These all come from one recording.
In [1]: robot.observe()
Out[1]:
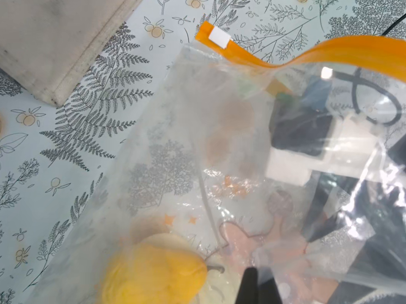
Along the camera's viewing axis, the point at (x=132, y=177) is 28 centimeters out.
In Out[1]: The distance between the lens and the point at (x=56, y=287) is 27 centimeters.
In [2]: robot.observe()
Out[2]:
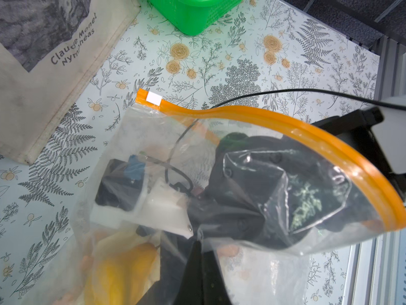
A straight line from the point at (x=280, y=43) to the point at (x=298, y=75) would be 9 centimeters long.
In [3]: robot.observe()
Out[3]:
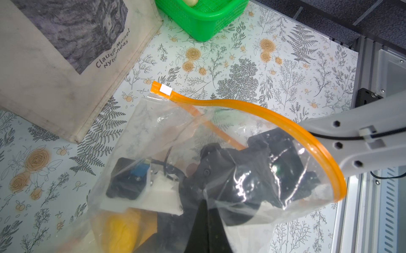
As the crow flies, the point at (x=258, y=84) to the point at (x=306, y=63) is 17 centimeters.
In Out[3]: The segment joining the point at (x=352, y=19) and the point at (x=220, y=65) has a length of 47 centimeters.
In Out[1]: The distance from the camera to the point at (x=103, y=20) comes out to 29 centimeters.
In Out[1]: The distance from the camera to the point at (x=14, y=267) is 28 centimeters.
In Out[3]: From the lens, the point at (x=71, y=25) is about 19 centimeters away.
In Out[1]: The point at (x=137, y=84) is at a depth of 30 centimeters.
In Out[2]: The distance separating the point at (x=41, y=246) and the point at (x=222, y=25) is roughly 51 centimeters.
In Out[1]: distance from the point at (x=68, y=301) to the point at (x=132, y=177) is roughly 11 centimeters
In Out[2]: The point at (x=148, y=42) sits 35 centimeters from the camera.
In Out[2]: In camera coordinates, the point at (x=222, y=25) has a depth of 40 centimeters.
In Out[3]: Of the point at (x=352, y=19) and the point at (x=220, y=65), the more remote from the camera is the point at (x=352, y=19).
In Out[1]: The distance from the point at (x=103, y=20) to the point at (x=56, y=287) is 25 centimeters.
